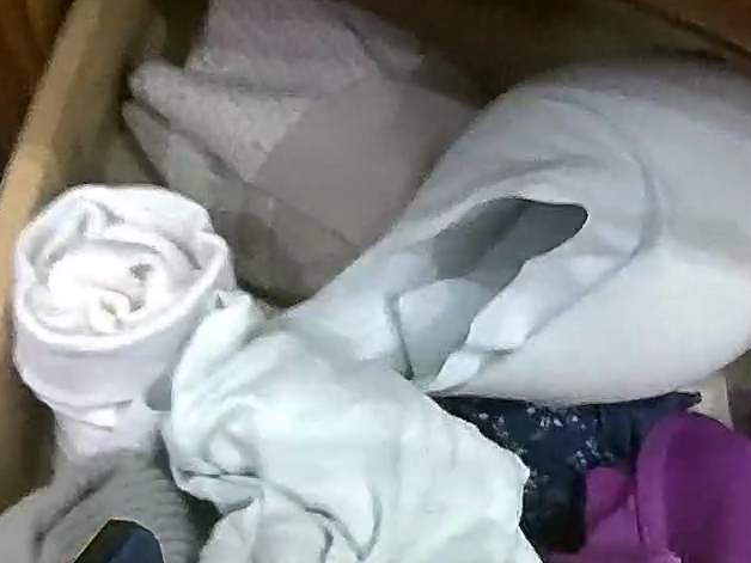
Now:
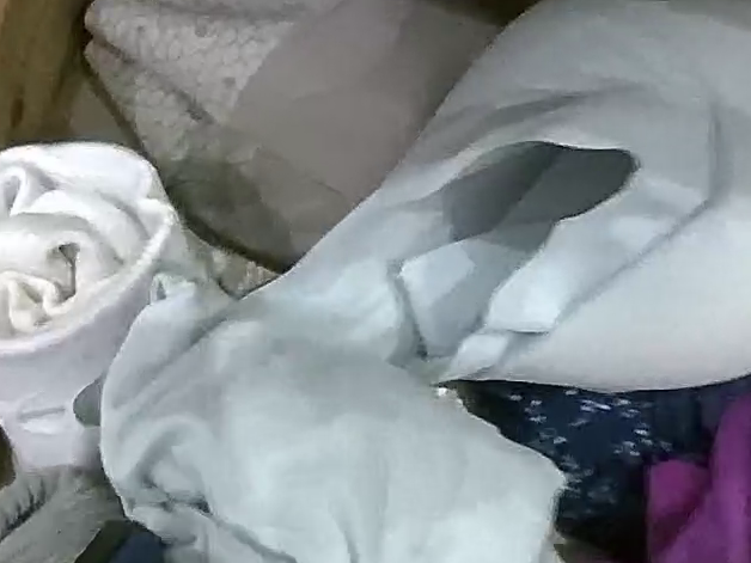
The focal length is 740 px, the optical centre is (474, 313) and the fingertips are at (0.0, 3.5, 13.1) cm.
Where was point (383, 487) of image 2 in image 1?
[397, 462]
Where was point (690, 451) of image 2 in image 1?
[624, 460]
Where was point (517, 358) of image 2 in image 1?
[489, 373]
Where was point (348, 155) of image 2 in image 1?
[355, 209]
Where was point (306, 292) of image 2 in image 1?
[323, 317]
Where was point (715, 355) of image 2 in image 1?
[652, 372]
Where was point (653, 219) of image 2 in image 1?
[601, 259]
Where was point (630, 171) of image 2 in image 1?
[583, 221]
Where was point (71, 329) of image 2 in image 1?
[146, 332]
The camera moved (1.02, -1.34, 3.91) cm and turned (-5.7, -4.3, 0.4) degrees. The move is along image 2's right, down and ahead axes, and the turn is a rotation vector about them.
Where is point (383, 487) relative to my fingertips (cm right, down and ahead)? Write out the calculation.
Same point in image 1: (397, 462)
Lens distortion: small
With the camera's turn undone = (397, 462) rotated by (5.7, 4.3, -0.4) degrees = (454, 386)
Parallax in y = 386 − 487 = -101 px
Pixels from centre = 386 − 313 = 73 px
Depth = (focal length × move down − pixels from centre × move ahead) ÷ parallax = (740 × (-1.34) − 73 × 3.91) ÷ (-101) = (-991.6 − 285.43) ÷ (-101) = -1277.03 ÷ (-101) = 12.6 cm
Right of the camera = (x − centre x) × depth ÷ focal length = (383 − 474) × 12.6 ÷ 740 = -1.5 cm
Down from the camera = (y − centre y) × depth ÷ focal length = (487 − 313) × 12.6 ÷ 740 = 3.0 cm
Offset = (right, down, depth) − fingertips = (-1.5, 3.0, 12.6) − (0.0, 3.5, 13.1) = (-1.5, -0.5, -0.5) cm
Would the fingertips close on that exact spot? yes
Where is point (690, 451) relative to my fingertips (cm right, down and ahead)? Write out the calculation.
Same point in image 1: (624, 460)
Lens distortion: small
With the camera's turn undone = (624, 460) rotated by (5.7, 4.3, -0.4) degrees = (681, 385)
Parallax in y = 385 − 451 = -66 px
Pixels from centre = 385 − 313 = 72 px
Depth = (focal length × move down − pixels from centre × move ahead) ÷ parallax = (740 × (-1.34) − 72 × 3.91) ÷ (-66) = (-991.6 − 281.52) ÷ (-66) = -1273.12 ÷ (-66) = 19.3 cm
Right of the camera ≈ 5.8 cm
Down from the camera ≈ 3.7 cm
Offset = (right, down, depth) − fingertips = (5.8, 3.7, 19.3) − (0.0, 3.5, 13.1) = (5.8, 0.2, 6.2) cm
Would the fingertips close on that exact spot? no
